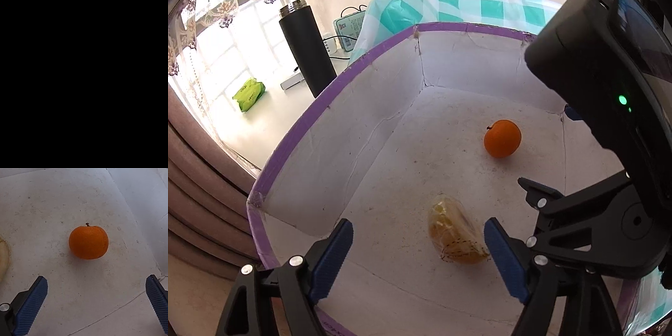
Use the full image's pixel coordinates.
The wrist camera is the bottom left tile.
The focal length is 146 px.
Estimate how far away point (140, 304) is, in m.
0.17
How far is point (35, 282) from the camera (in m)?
0.10
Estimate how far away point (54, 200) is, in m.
0.20
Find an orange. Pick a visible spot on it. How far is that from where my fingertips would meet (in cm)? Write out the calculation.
Where the fingertips would meet: at (99, 279), depth ≈ 12.9 cm
Orange: at (88, 242), depth ≈ 15.2 cm
Forward = object depth - fingertip depth = 15.2 - 12.9 = 2.3 cm
Right of the fingertips ≈ -1.1 cm
Down from the fingertips ≈ -3.4 cm
Total distance = sqrt(forward^2 + right^2 + down^2) = sqrt(2.3^2 + (-1.1)^2 + (-3.4)^2) = 4.2 cm
